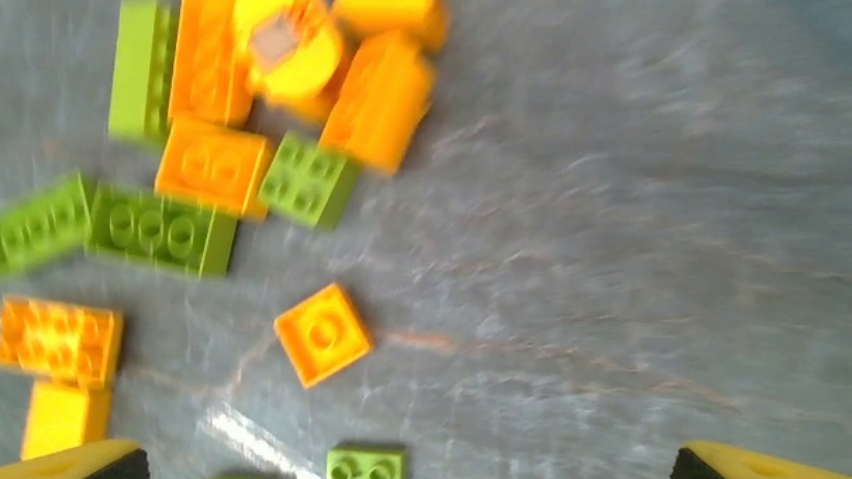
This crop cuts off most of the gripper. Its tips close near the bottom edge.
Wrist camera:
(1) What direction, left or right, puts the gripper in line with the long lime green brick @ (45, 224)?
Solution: Hmm, left.
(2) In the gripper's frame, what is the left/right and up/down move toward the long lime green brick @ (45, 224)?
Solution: Move the gripper 17.9 cm to the left and 3.0 cm down.
